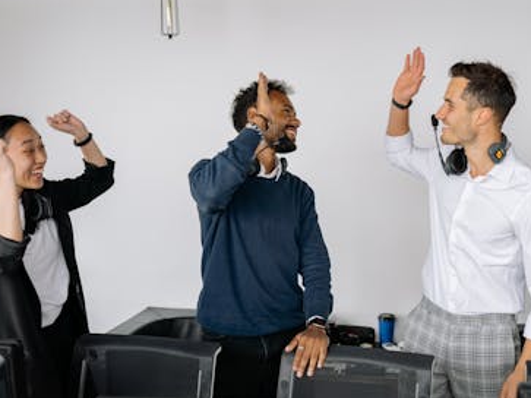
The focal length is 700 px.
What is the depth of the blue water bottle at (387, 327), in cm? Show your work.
Edge pixels: (386, 312), (386, 345)
Actual span ~ 18.3 cm
Span in pixels = 345 - 312 = 33 px
Depth = focal length * actual span / span in pixels = 700 * 18.3 / 33 = 388.2 cm
